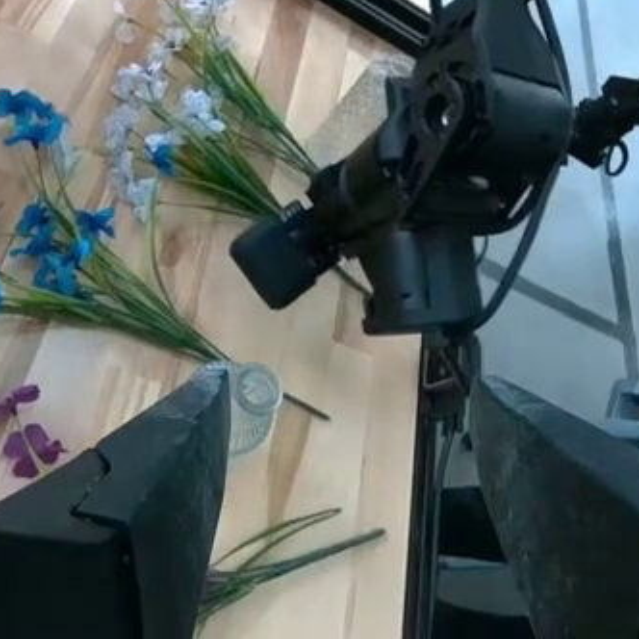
<question>Camera view: the purple flower near (49, 447) left or right of the gripper? Reply in plain English.</question>
<answer>The purple flower near (49, 447) lies to the gripper's left.</answer>
<question>I need the approach-axis distance from the fingertips to the purple flower near (49, 447). Reply in plain English.</question>
<answer>The approach-axis offset between the TCP and the purple flower near (49, 447) is 23.4cm.</answer>
